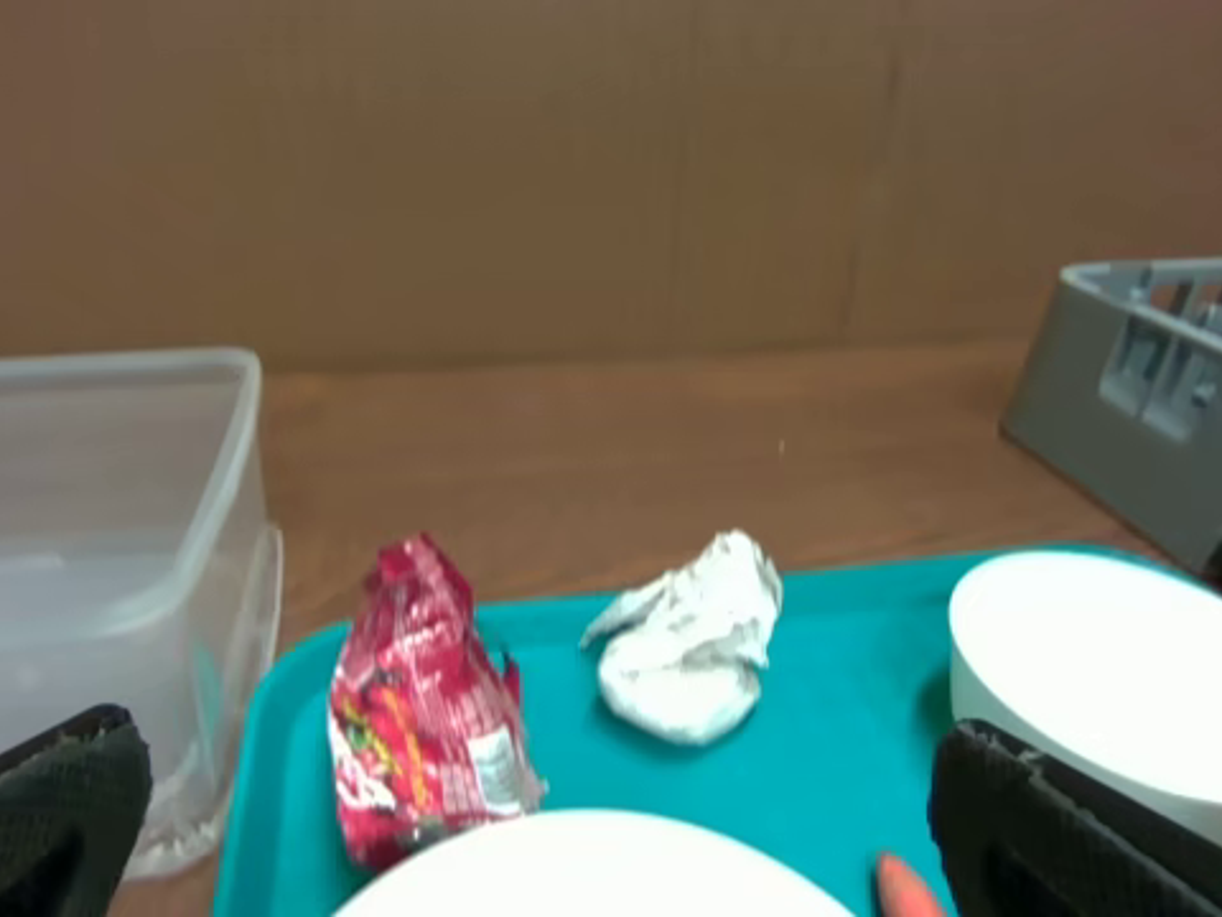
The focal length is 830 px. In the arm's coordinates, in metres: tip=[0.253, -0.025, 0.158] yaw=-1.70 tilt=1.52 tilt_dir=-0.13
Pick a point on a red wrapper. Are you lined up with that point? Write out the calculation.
Red wrapper: at (428, 742)
Where the gripper would land if lowered vertically: below the picture
Offset right in the picture ≈ -0.035 m
Offset up in the picture ≈ 0.129 m
Picture right, in the arm's axes = (cos(yaw), sin(yaw)) = (cos(-1.70), sin(-1.70)) = (-0.129, -0.992)
Picture up, in the arm's axes = (-sin(yaw), cos(yaw)) = (0.992, -0.129)
Move = offset right · picture right + offset up · picture up = -0.035 · (-0.129, -0.992) + 0.129 · (0.992, -0.129) = (0.132, 0.018) m
New position = tip + move = (0.253, -0.025) + (0.132, 0.018) = (0.385, -0.007) m
Distance to move = √(0.132² + 0.018²) = 0.133 m
Lined up (within 0.02 m)? 0.133 ≥ 0.02, so no
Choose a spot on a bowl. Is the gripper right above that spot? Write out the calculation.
Bowl: at (1126, 671)
Where the gripper would land if lowered vertically: below the picture
Offset right in the picture ≈ 0.224 m
Offset up in the picture ≈ 0.164 m
Picture right, in the arm's axes = (cos(yaw), sin(yaw)) = (cos(-1.70), sin(-1.70)) = (-0.129, -0.992)
Picture up, in the arm's axes = (-sin(yaw), cos(yaw)) = (0.992, -0.129)
Move = offset right · picture right + offset up · picture up = 0.224 · (-0.129, -0.992) + 0.164 · (0.992, -0.129) = (0.134, -0.243) m
New position = tip + move = (0.253, -0.025) + (0.134, -0.243) = (0.387, -0.268) m
Distance to move = √(0.134² + (-0.243)²) = 0.277 m
Lined up (within 0.02 m)? 0.277 ≥ 0.02, so no
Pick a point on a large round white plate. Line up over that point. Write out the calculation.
Large round white plate: at (581, 862)
Where the gripper would land if lowered vertically: below the picture
Offset right in the picture ≈ 0.015 m
Offset up in the picture ≈ 0.089 m
Picture right, in the arm's axes = (cos(yaw), sin(yaw)) = (cos(-1.70), sin(-1.70)) = (-0.129, -0.992)
Picture up, in the arm's axes = (-sin(yaw), cos(yaw)) = (0.992, -0.129)
Move = offset right · picture right + offset up · picture up = 0.015 · (-0.129, -0.992) + 0.089 · (0.992, -0.129) = (0.086, -0.026) m
New position = tip + move = (0.253, -0.025) + (0.086, -0.026) = (0.339, -0.051) m
Distance to move = √(0.086² + (-0.026)²) = 0.090 m
Lined up to begin with (within 0.02 m)? 0.090 ≥ 0.02, so no
